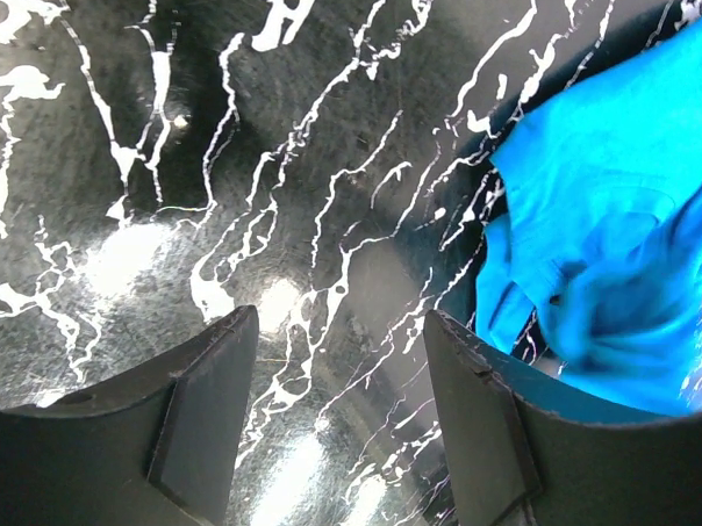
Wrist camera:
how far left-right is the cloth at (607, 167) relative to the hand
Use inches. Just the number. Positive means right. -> 5.5
